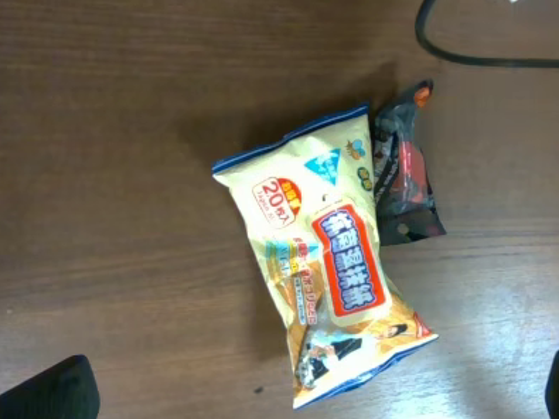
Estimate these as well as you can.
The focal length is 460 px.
please estimate depth for the snack bag near (300, 181)
Give it in cm. The camera is 35.8 centimetres from the snack bag near (300, 181).
Could you estimate how far the packet near (404, 196) is from the fingertips of the gripper? Give it in cm. The fingertips are 29.5 centimetres from the packet near (404, 196).
How far should you strafe to line up with the snack bag near (300, 181)? Give it in cm. Roughly 1.9 centimetres to the left.
